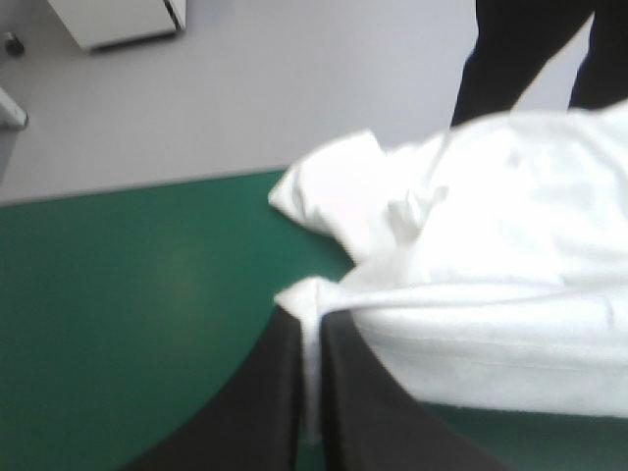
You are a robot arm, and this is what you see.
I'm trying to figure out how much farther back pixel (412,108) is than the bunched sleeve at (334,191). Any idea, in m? Pixel (412,108) is farther by 1.194 m.
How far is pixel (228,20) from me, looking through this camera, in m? I'd say 2.074 m.
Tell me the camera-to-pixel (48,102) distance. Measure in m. Looks like 2.002 m.
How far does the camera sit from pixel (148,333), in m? The camera is 0.391 m from pixel (148,333).
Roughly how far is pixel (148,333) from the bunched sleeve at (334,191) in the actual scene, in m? Looks like 0.190 m.
